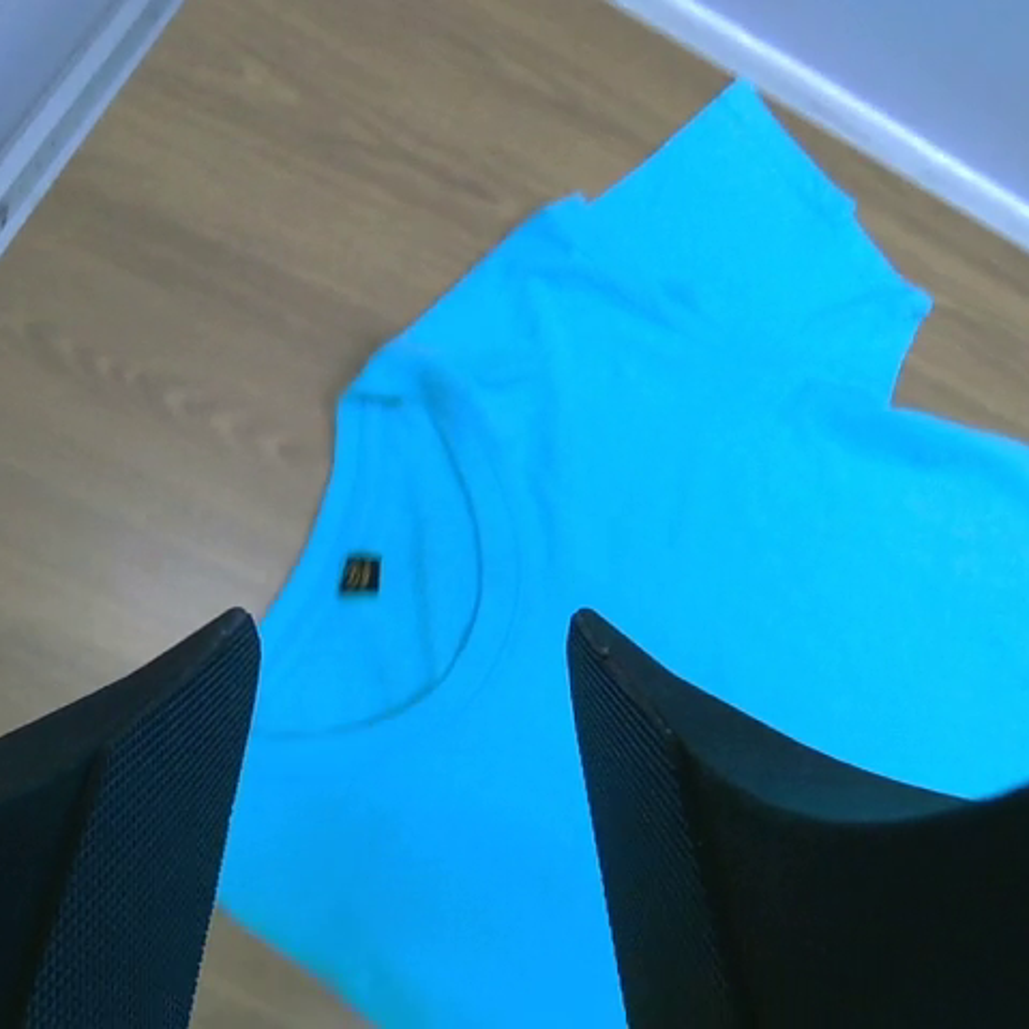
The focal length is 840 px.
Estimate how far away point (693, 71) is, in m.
0.461
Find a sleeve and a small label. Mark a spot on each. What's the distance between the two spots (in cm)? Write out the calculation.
Sleeve: at (729, 215), depth ≈ 44.2 cm
Small label: at (363, 567), depth ≈ 36.1 cm
Difference across the image ≈ 26.0 cm
Depth difference = 44.2 − 36.1 = 8.1 cm
Straight-line distance = √(difference across the image² + depth difference²) = √(26.0² + 8.1²) = 27.2 cm
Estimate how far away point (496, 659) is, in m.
0.365
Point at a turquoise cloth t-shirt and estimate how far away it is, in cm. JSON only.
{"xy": [639, 423], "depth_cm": 40.4}
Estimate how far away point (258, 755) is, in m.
0.336
